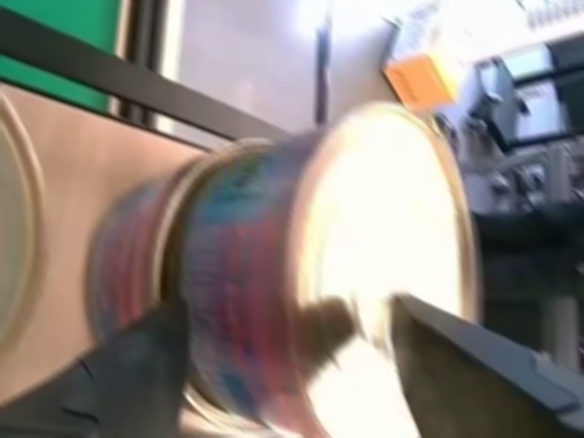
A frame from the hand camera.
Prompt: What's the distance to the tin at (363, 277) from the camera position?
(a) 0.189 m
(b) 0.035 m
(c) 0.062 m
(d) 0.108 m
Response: (d)

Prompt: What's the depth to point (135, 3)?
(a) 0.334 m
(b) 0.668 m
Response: (a)

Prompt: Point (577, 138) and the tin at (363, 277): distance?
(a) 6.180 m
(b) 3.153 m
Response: (b)

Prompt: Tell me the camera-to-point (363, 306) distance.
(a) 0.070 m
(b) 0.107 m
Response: (b)

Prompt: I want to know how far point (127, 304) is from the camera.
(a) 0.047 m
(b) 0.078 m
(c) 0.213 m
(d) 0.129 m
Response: (d)

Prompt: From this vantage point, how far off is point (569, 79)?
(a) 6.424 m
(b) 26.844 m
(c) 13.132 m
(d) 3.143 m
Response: (d)

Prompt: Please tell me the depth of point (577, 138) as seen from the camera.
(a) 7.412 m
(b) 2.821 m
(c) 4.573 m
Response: (b)

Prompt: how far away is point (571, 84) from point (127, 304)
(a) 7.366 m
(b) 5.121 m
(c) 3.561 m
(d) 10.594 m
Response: (c)

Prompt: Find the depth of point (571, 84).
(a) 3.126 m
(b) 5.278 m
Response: (a)

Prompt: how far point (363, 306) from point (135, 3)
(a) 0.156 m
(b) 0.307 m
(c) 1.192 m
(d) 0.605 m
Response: (b)

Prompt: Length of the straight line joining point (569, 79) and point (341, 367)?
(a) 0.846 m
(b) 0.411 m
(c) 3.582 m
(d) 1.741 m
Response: (c)

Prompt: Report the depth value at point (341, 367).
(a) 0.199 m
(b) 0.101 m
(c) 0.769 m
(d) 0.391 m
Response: (b)

